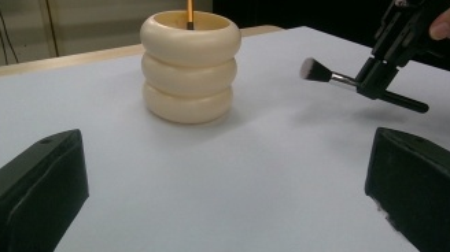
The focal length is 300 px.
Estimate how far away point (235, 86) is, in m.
0.403
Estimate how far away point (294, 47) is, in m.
0.561
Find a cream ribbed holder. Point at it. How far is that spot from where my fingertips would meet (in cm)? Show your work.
Where the fingertips would meet: at (221, 140), depth: about 11.4 cm
Cream ribbed holder: at (188, 63), depth: about 27.5 cm
Ahead = object depth - fingertip depth = 27.5 - 11.4 = 16.1 cm
Right of the fingertips: about -1.7 cm
Down from the fingertips: about -6.0 cm
Distance = sqrt(ahead^2 + right^2 + down^2) = sqrt(16.1^2 + (-1.7)^2 + (-6.0)^2) = 17.3 cm
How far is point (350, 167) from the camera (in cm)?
27.4
